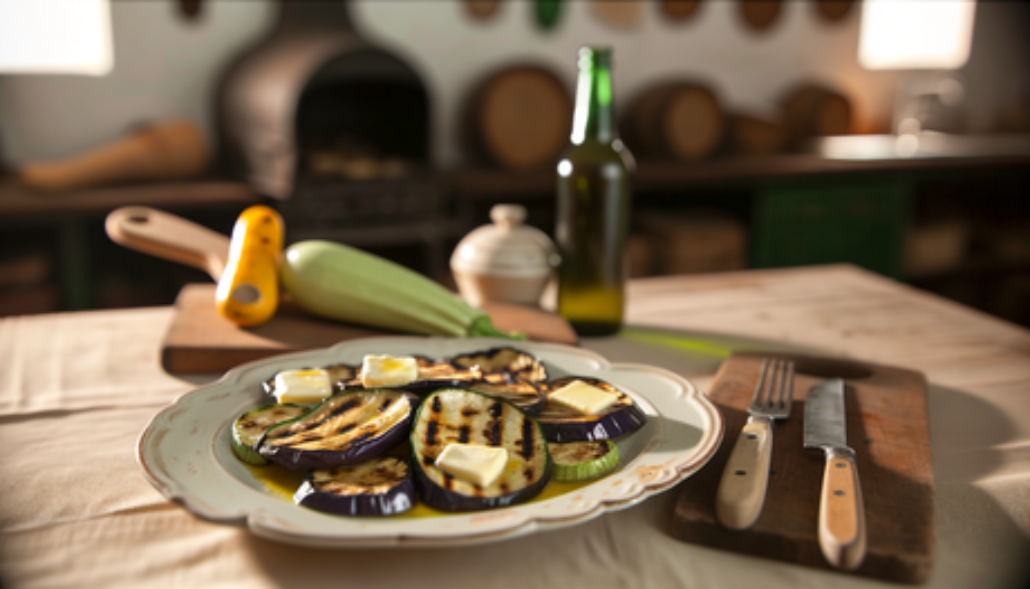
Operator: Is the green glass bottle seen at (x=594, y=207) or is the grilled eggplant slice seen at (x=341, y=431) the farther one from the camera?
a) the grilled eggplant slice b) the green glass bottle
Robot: b
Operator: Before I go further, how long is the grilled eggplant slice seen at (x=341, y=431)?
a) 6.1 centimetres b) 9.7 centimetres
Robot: b
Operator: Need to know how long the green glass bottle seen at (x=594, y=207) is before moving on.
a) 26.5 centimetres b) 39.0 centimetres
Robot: a
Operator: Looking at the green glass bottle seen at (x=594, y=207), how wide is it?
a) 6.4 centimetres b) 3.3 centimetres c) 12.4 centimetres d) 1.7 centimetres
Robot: a
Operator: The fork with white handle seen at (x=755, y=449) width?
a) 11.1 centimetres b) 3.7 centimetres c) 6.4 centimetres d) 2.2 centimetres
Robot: d
